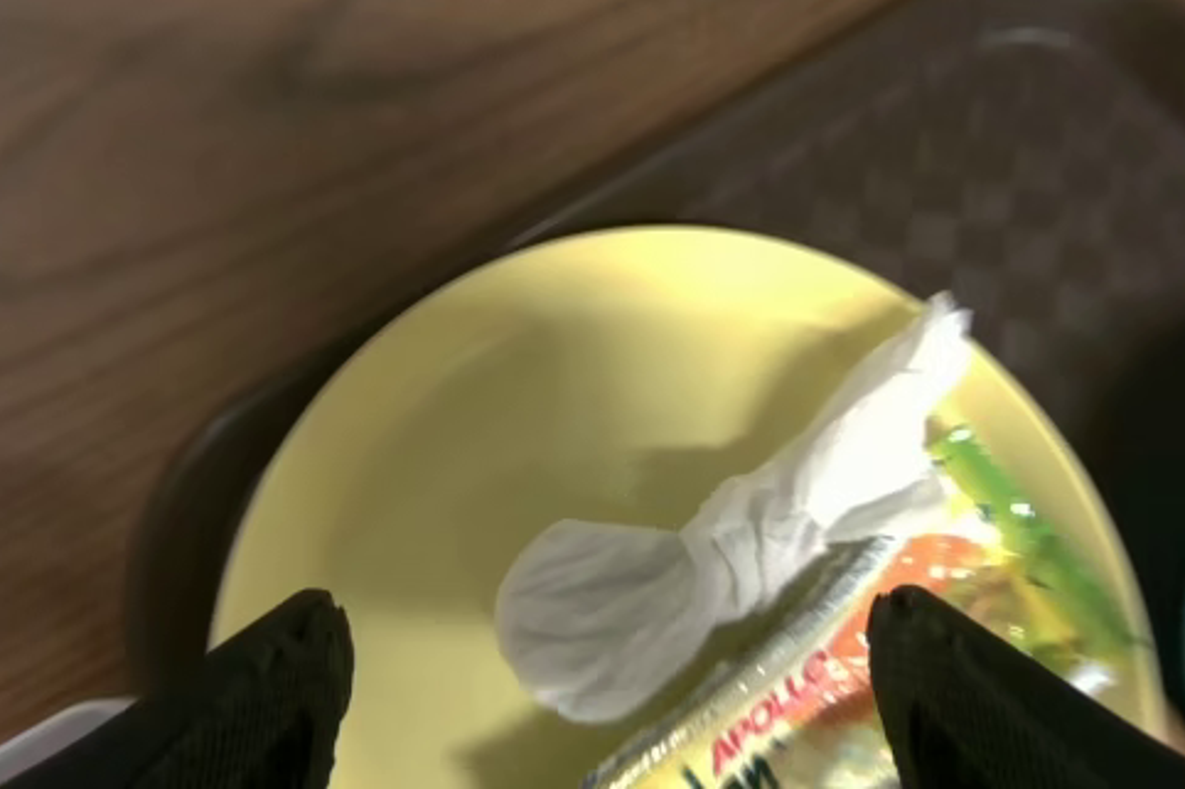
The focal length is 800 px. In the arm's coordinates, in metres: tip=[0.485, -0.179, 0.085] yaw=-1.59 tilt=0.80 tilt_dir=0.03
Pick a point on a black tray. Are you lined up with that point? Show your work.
Black tray: pixel (1026, 146)
Where the gripper would land if lowered vertically: (616, 631)
Offset right in the picture ≈ 0.108 m
Offset up in the picture ≈ 0.120 m
Picture right, in the arm's axes = (cos(yaw), sin(yaw)) = (cos(-1.59), sin(-1.59)) = (-0.019, -1.000)
Picture up, in the arm's axes = (-sin(yaw), cos(yaw)) = (1.000, -0.019)
Move = offset right * picture right + offset up * picture up = 0.108 * (-0.019, -1.000) + 0.120 * (1.000, -0.019) = (0.118, -0.110) m
New position = tip + move = (0.485, -0.179) + (0.118, -0.110) = (0.603, -0.289) m
Distance to move = sqrt(0.118^2 + (-0.110)^2) = 0.161 m
Lined up (within 0.02 m)? 0.161 >= 0.02, so no
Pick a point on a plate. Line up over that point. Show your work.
Plate: pixel (610, 369)
Where the gripper would land if lowered vertically: (616, 631)
Offset right in the picture ≈ -0.002 m
Offset up in the picture ≈ 0.059 m
Picture right, in the arm's axes = (cos(yaw), sin(yaw)) = (cos(-1.59), sin(-1.59)) = (-0.019, -1.000)
Picture up, in the arm's axes = (-sin(yaw), cos(yaw)) = (1.000, -0.019)
Move = offset right * picture right + offset up * picture up = -0.002 * (-0.019, -1.000) + 0.059 * (1.000, -0.019) = (0.059, 0.001) m
New position = tip + move = (0.485, -0.179) + (0.059, 0.001) = (0.544, -0.178) m
Distance to move = sqrt(0.059^2 + 0.001^2) = 0.059 m
Lined up already (within 0.02 m)? 0.059 >= 0.02, so no
